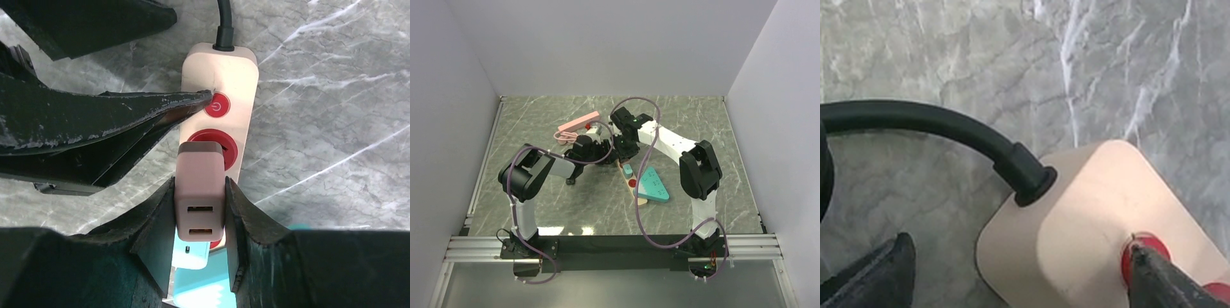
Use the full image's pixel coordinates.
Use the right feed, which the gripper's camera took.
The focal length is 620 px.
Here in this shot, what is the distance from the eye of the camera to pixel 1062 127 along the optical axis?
0.612ft

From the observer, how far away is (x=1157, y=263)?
126 millimetres

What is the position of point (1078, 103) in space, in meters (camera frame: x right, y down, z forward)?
(0.017, -0.016, 0.191)

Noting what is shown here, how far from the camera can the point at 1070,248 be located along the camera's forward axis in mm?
145

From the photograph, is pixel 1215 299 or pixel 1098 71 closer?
pixel 1215 299

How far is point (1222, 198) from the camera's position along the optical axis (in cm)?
21.9

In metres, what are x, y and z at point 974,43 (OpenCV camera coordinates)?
(-0.014, -0.031, 0.175)

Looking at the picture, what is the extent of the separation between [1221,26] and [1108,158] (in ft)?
0.349

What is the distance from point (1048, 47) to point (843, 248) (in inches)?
3.36

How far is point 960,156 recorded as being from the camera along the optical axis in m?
0.167

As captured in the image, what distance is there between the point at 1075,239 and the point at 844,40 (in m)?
0.075

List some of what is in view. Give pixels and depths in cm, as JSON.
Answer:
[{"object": "strip", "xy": [1070, 258], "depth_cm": 14.4}]

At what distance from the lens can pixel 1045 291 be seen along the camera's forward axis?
0.147 meters

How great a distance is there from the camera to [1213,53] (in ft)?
0.750

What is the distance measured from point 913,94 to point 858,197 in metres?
0.031

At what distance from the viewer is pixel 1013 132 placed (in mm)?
177

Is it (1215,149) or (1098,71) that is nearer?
(1098,71)

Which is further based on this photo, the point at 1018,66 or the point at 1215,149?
the point at 1215,149
